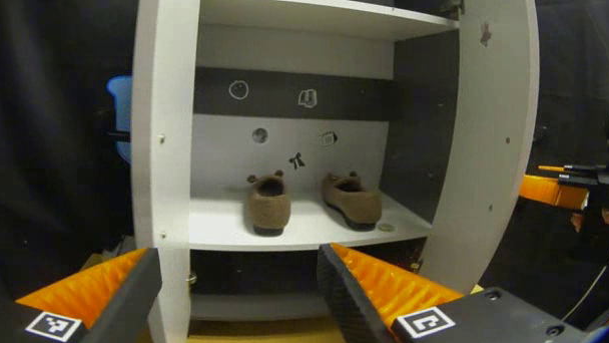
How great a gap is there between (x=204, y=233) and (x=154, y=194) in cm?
34.0

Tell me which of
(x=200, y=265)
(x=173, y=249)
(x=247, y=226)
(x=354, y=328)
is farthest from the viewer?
(x=200, y=265)

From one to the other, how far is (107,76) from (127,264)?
0.869 metres

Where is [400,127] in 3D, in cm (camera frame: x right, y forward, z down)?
(23.6, 75.6, -10.9)

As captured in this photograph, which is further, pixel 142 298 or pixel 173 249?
pixel 173 249

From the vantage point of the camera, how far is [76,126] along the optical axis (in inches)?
29.98

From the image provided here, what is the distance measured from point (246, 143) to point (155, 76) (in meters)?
0.548

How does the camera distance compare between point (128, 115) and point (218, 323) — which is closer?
point (218, 323)

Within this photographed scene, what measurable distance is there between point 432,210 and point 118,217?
3.030 ft

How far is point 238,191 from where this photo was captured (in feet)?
2.511

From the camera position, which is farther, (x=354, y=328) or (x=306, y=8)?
(x=306, y=8)

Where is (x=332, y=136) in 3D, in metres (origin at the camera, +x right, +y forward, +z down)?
(0.069, 0.788, -0.094)

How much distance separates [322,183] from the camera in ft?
2.566

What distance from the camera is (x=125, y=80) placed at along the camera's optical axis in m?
0.789

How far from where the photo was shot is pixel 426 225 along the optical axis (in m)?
0.639

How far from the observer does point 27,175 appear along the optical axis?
28.84 inches

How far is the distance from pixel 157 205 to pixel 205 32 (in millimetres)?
557

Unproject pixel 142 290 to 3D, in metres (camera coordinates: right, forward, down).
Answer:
(-0.066, 0.121, 0.064)

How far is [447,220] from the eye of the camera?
1.858ft

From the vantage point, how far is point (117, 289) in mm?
105

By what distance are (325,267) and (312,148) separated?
2.114 feet

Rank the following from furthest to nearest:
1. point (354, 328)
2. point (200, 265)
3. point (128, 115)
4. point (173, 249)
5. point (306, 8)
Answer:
point (128, 115)
point (200, 265)
point (306, 8)
point (173, 249)
point (354, 328)

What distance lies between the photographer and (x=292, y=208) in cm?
70.8
